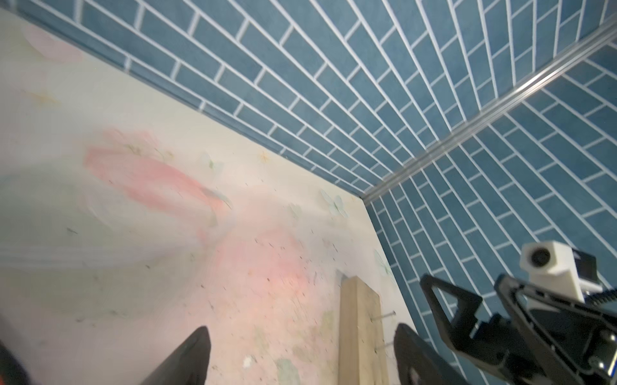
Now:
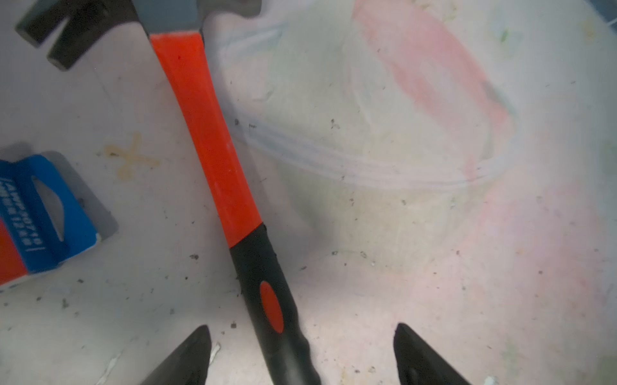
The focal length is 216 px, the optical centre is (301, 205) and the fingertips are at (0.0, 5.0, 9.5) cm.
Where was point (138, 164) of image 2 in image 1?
out of view
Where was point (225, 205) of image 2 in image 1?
out of view
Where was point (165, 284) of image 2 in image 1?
out of view
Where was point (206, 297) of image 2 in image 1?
out of view
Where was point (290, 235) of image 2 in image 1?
[24, 320]
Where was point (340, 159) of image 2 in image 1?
[80, 253]
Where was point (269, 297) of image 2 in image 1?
out of view
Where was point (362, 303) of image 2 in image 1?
[115, 348]
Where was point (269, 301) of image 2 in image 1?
out of view
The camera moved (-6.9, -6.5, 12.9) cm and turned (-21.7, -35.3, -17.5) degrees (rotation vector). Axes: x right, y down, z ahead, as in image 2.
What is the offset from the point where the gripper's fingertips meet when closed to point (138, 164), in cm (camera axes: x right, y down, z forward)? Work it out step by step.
Same point in image 1: out of view, so can't triangulate
Estimated depth ≈ 10.6 cm
Right of the camera = (x − centre x) × depth ÷ focal length = (138 − 301) × 10.6 ÷ 216 = -8.0 cm
Down from the camera = (y − centre y) × depth ÷ focal length = (164 − 205) × 10.6 ÷ 216 = -2.0 cm
Offset = (right, down, depth) − fingertips = (-8.0, -2.0, 10.6) − (0.0, 5.0, 9.5) = (-8.0, -7.0, 1.1) cm
Between the fingers? no
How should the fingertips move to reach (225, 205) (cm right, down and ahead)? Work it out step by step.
Same point in image 1: out of view, so can't triangulate
Estimated depth ≈ 10.5 cm
Right of the camera = (x − centre x) × depth ÷ focal length = (225 − 301) × 10.5 ÷ 216 = -3.7 cm
Down from the camera = (y − centre y) × depth ÷ focal length = (205 − 205) × 10.5 ÷ 216 = 0.0 cm
Offset = (right, down, depth) − fingertips = (-3.7, 0.0, 10.5) − (0.0, 5.0, 9.5) = (-3.7, -5.0, 1.0) cm
Between the fingers? no
